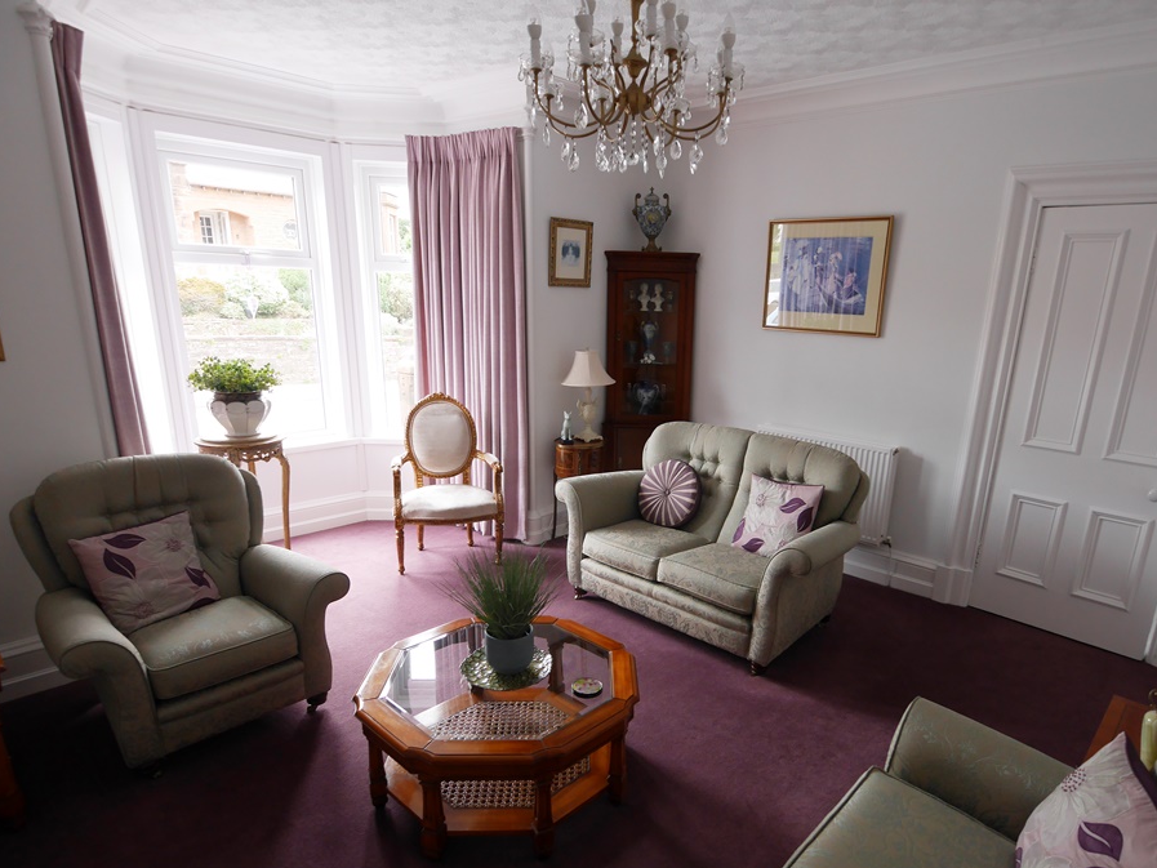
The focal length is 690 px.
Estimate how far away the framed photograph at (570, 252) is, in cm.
424.9
